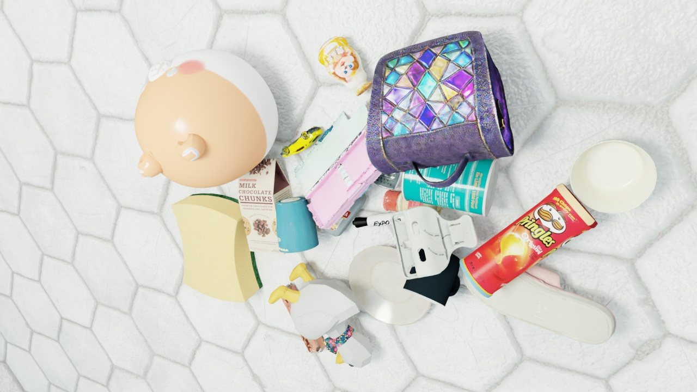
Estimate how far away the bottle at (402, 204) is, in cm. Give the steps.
Endpoints: (382, 205), (441, 208)
Physical size ~ 11.2 cm
Apparent size = sqrt((441 - 382)**2 + (208 - 205)**2) = 59 px
Focal length ~ 500 px
Distance = focal length * physical size / apparent size = 500 * 11.2 / 59 = 94.9 cm
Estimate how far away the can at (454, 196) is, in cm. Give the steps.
Endpoints: (404, 172), (494, 191)
Physical size ~ 16.0 cm
Apparent size = sqrt((494 - 404)**2 + (191 - 172)**2) = 92 px
Distance = focal length * physical size / apparent size = 500 * 16.0 / 92 = 87.0 cm
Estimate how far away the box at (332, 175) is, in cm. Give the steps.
Endpoints: (364, 107), (321, 228)
Physical size ~ 24.9 cm
Apparent size = sqrt((364 - 321)**2 + (228 - 107)**2) = 128 px
Distance = focal length * physical size / apparent size = 500 * 24.9 / 128 = 97.3 cm
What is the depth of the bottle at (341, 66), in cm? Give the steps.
Endpoints: (326, 41), (365, 91)
Physical size ~ 11.5 cm
Apparent size = sqrt((365 - 326)**2 + (91 - 41)**2) = 63 px
Distance = focal length * physical size / apparent size = 500 * 11.5 / 63 = 91.3 cm
